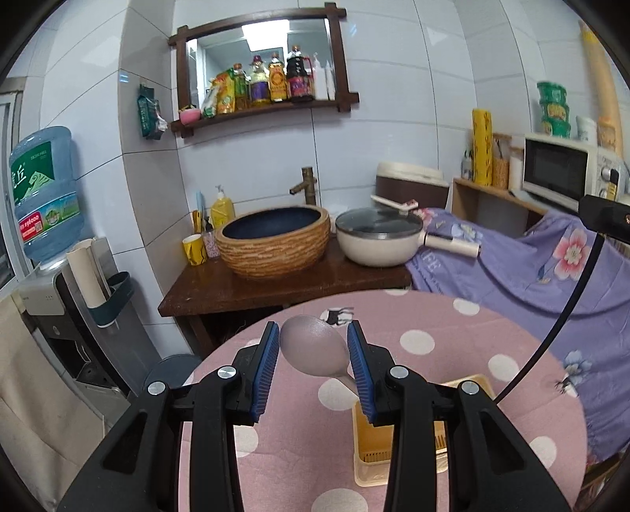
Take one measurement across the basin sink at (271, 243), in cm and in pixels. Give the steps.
Real span ≈ 34.2 cm
Edges: (219, 254), (330, 232)
Apparent span = sqrt((330 - 219)^2 + (254 - 232)^2) = 113 px
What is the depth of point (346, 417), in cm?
31.9
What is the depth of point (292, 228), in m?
0.903
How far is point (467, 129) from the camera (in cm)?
91.4
